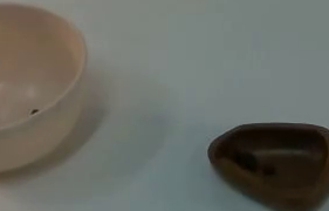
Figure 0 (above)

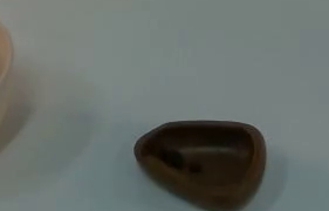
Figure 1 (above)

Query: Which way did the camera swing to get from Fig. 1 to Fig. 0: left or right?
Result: Left
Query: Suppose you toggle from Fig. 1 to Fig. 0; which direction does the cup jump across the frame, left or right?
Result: Right
